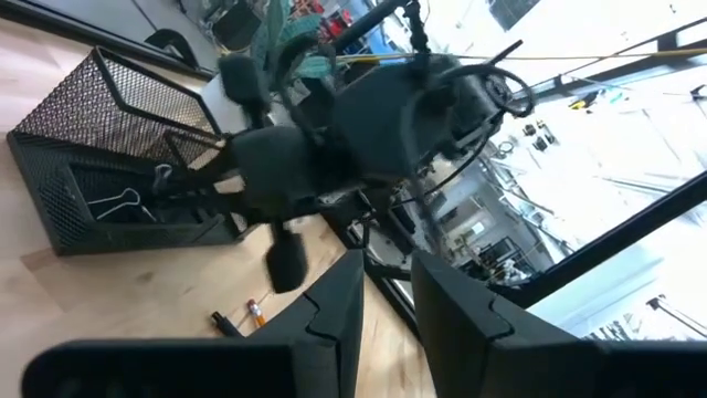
### In the camera image, with column numbers increasing rightward, does the orange pencil near (254, 309) have a larger or smaller column number than the gripper?
Smaller

### If you covered the left half of this photo with your hand, would most of the organizer near (106, 155) still be visible?
No

### Stitching this image onto the right end of a panorama, would the organizer near (106, 155) sit nearer the stitch line than the far edge?
Yes

